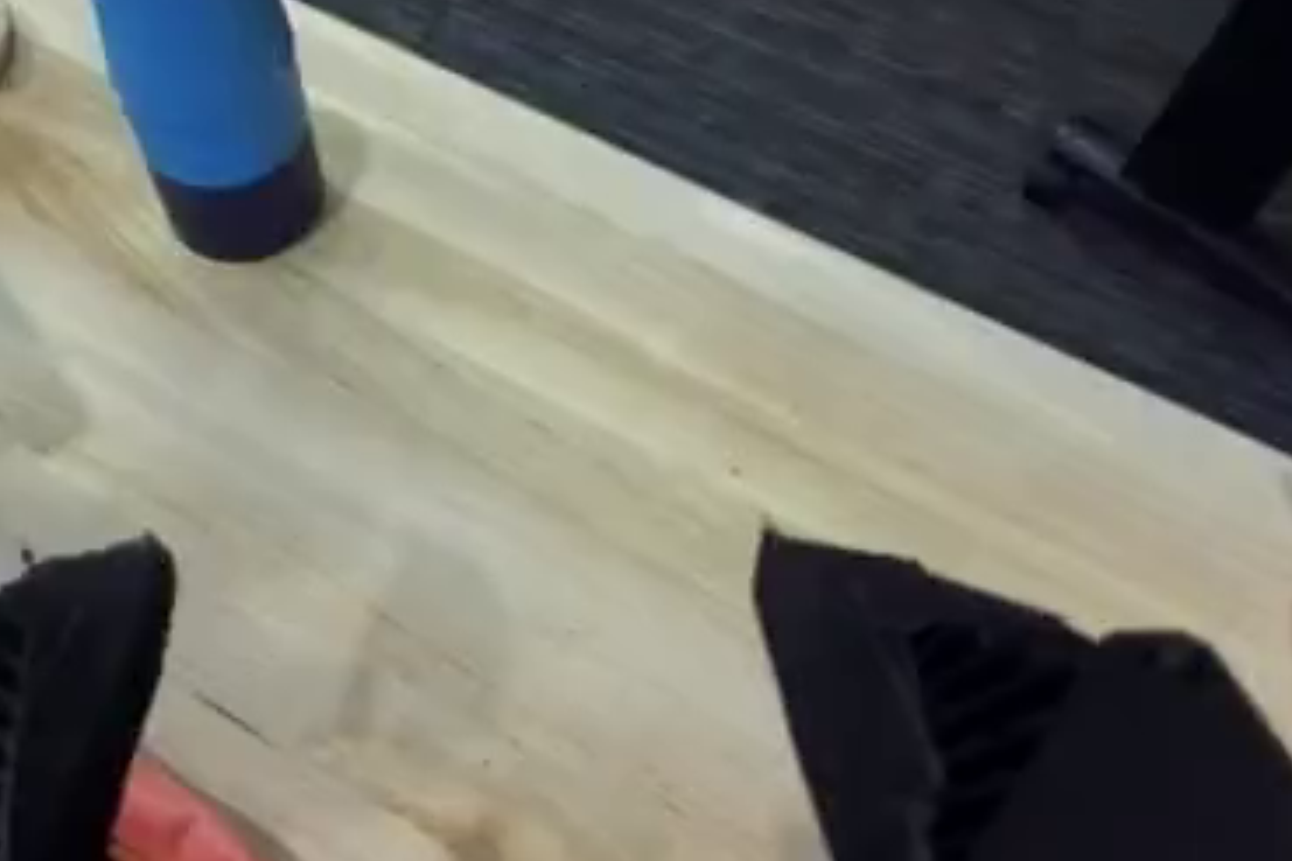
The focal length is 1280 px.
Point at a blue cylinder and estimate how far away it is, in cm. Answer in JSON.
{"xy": [197, 36], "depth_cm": 46.6}
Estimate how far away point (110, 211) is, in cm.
60.1
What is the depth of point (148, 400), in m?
0.56
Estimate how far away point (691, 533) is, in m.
0.53
